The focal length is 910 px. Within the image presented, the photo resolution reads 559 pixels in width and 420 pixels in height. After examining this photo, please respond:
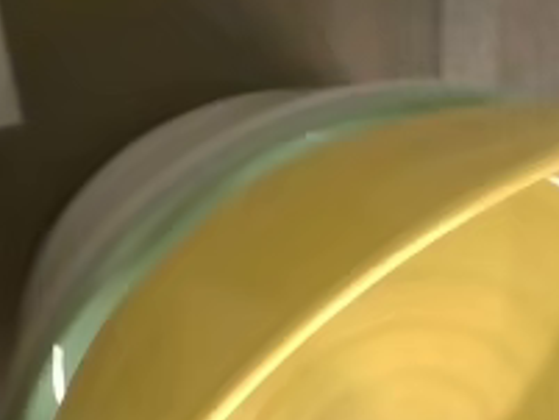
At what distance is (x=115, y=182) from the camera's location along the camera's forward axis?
0.172 m

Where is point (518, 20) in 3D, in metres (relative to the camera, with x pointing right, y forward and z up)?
(0.047, 0.208, 0.038)

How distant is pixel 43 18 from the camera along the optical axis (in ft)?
0.543

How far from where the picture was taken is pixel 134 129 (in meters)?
0.180

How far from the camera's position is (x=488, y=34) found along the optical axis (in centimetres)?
20.6

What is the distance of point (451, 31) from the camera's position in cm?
20.2

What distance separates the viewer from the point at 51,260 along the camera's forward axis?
174mm

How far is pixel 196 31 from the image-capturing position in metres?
0.179

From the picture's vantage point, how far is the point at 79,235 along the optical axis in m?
0.167

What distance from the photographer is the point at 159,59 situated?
178mm
